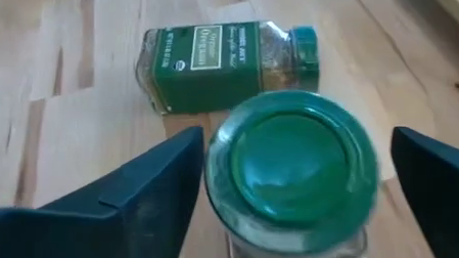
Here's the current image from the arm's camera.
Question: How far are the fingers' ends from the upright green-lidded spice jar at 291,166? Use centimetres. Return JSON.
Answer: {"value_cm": 2.4}

